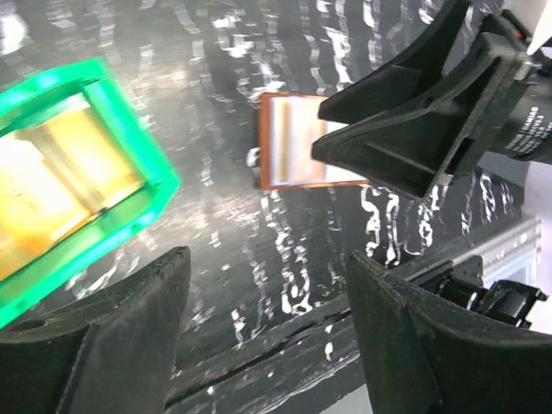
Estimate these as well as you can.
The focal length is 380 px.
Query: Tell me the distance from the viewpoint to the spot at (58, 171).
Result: 30.5 cm
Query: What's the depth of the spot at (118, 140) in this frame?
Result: 32.7 cm
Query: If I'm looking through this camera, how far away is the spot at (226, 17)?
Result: 36.9 cm
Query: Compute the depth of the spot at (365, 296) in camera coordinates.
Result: 11.7 cm
